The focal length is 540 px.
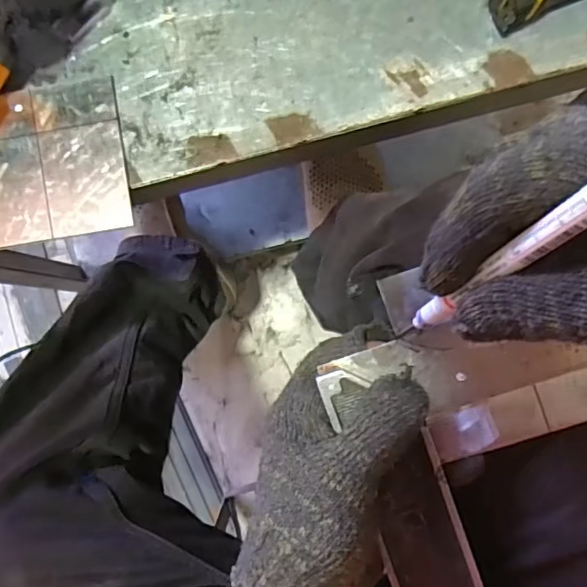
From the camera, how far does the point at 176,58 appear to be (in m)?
0.365

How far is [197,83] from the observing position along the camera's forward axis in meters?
0.364

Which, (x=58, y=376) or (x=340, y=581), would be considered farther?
(x=58, y=376)

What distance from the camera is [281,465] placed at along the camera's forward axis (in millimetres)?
258

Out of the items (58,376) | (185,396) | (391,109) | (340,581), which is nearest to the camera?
(340,581)

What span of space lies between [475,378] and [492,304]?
3.10 inches

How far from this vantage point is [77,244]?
0.761m

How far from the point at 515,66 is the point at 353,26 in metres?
0.104

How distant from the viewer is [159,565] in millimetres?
342

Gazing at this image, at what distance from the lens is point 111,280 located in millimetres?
570

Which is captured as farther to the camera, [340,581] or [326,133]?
[326,133]

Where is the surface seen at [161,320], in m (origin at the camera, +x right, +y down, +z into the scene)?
(-0.147, 0.031, 0.594)

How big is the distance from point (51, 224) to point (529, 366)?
0.998 ft

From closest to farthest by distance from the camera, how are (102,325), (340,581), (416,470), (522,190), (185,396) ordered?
(522,190) < (340,581) < (416,470) < (102,325) < (185,396)

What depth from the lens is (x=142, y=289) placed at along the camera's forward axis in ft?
1.980

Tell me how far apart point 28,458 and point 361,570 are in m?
0.239

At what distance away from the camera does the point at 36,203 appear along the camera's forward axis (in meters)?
0.360

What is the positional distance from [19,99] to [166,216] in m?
0.307

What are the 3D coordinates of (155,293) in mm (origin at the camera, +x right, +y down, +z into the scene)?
(-160, 2, 618)

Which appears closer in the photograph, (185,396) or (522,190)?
(522,190)

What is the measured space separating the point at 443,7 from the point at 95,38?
0.740 feet

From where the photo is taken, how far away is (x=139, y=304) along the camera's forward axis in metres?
0.601

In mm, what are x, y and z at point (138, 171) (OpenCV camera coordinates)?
(-103, -80, 362)
